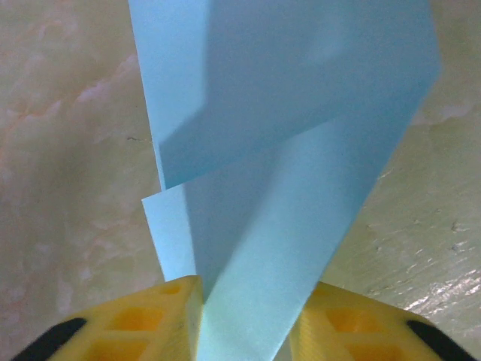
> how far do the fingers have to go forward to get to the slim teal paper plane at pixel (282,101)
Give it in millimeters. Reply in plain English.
Measured along the approach axis, the fingertips are short of the slim teal paper plane at pixel (282,101) by 41 millimetres.
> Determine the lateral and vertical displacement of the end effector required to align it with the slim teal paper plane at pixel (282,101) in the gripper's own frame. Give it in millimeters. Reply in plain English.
The alignment correction needed for the slim teal paper plane at pixel (282,101) in the gripper's frame is 14 millimetres right and 44 millimetres up.
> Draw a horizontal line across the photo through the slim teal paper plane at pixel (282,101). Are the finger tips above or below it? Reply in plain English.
The finger tips appear below the slim teal paper plane at pixel (282,101) in the photo.
